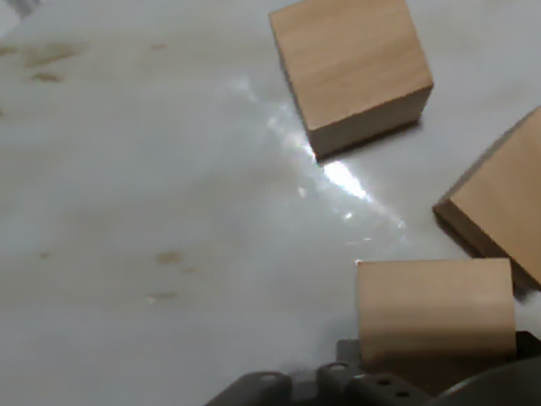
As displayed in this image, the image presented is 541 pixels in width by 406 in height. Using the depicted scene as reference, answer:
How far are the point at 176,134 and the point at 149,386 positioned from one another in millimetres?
112

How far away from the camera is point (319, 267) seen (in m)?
0.272

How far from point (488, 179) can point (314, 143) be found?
0.071 meters

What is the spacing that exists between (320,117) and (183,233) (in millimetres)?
89

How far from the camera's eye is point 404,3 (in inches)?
9.01

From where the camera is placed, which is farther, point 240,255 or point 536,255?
point 240,255

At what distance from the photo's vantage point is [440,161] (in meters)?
0.270

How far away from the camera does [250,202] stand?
27.8 centimetres

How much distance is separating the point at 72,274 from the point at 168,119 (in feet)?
0.266

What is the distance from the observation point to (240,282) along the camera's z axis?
27.5cm

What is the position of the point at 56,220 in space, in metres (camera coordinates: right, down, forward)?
(-0.095, 0.008, 0.287)

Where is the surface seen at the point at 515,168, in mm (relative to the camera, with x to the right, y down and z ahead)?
(89, -13, 218)

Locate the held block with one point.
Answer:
(436, 308)

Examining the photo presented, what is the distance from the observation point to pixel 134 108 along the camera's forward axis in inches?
11.34

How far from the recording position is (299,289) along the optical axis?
0.891 ft

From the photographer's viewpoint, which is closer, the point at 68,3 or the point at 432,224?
the point at 432,224

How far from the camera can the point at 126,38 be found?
29.2cm

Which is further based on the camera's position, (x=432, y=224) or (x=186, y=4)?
(x=186, y=4)
